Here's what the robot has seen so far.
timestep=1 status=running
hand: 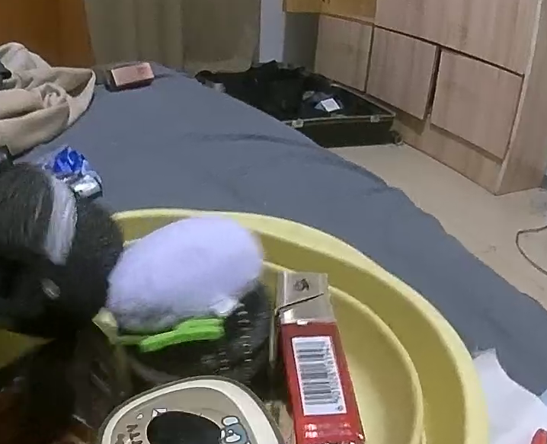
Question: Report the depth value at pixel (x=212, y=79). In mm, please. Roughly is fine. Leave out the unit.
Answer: 1921

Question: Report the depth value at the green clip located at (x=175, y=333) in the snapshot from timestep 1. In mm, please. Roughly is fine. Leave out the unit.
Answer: 150

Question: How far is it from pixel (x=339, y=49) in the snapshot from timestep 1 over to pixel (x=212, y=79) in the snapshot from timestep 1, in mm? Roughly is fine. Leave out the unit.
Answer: 627

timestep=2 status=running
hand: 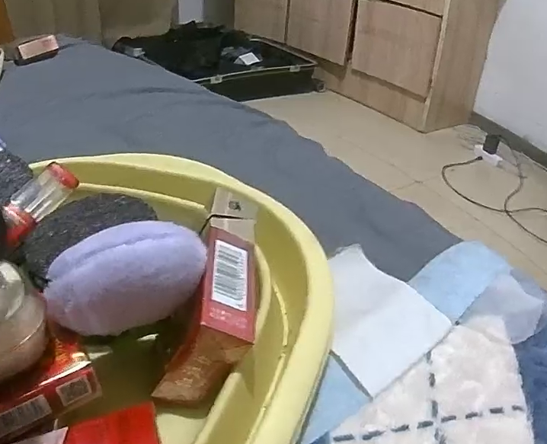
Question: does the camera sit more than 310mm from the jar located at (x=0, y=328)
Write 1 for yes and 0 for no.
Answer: 0

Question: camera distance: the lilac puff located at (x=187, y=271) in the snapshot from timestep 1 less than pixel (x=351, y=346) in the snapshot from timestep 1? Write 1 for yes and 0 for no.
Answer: 1

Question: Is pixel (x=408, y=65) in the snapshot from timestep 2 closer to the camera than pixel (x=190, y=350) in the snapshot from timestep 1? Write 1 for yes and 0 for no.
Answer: 0

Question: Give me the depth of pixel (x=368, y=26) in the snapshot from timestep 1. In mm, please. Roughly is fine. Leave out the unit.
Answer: 1909

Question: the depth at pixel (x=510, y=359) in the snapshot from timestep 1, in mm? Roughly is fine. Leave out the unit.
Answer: 229

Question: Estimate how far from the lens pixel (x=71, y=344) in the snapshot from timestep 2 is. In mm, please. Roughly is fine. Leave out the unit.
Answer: 157

